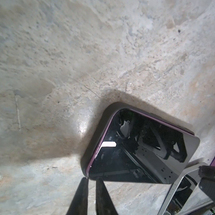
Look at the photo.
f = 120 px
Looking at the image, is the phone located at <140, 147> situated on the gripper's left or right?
Right.
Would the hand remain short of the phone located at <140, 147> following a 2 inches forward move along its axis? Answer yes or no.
No.
